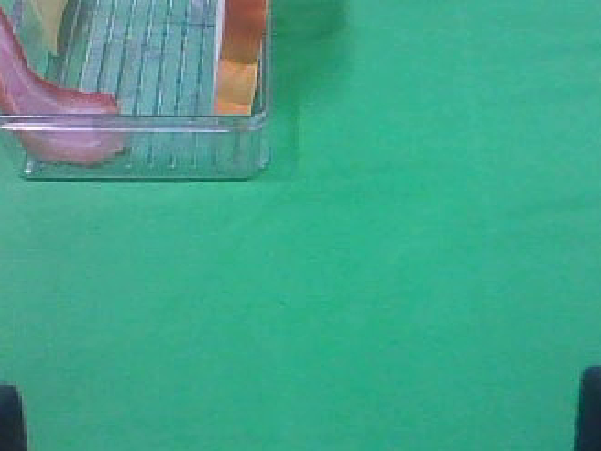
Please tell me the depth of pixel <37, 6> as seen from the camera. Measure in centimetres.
Close to 49 centimetres.
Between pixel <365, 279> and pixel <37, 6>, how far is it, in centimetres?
Estimated: 23 centimetres.
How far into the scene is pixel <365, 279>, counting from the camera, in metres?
That's 0.42 metres.
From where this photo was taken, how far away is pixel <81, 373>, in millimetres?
Roughly 392 millimetres from the viewpoint.
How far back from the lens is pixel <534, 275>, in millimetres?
Close to 427 millimetres.
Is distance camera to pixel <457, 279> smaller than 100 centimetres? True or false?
true
